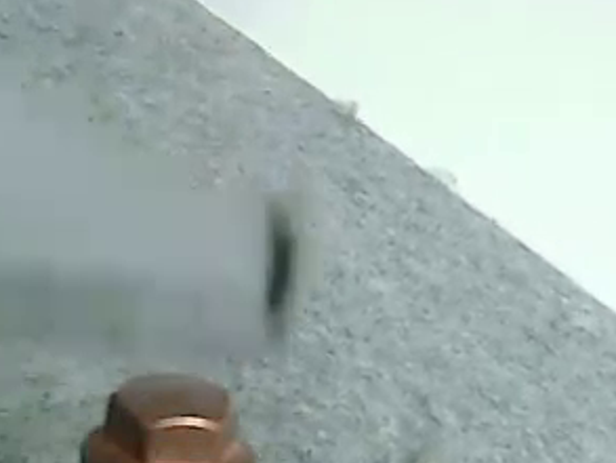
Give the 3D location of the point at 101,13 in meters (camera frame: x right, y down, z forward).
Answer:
(-0.101, -0.106, 0.469)

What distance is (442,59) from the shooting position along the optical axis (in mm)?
477

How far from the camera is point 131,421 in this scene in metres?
0.113

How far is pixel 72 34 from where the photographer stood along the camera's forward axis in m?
0.439

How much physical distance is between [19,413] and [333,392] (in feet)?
0.367

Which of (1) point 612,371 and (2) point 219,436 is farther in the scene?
(1) point 612,371

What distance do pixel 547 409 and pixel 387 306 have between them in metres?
0.072

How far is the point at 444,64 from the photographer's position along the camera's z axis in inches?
18.79

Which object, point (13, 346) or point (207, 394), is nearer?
point (207, 394)

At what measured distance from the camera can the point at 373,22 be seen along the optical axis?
49.0 cm

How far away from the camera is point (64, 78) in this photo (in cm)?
40.6

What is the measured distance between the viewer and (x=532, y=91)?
45.9 cm

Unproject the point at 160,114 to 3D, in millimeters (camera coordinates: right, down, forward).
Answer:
(-65, -51, 418)

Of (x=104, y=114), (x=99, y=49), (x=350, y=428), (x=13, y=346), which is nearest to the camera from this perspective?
(x=13, y=346)

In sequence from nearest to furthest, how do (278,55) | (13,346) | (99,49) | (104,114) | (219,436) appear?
(219,436) → (13,346) → (104,114) → (99,49) → (278,55)

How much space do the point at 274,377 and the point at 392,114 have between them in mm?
218

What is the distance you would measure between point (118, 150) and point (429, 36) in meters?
0.176

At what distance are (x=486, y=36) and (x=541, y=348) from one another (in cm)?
15.2

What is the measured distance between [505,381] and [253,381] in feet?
0.381

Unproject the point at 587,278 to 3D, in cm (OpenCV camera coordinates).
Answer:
(13.2, 2.3, 46.6)

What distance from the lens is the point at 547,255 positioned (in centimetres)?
47.3

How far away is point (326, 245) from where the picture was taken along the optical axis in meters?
0.395
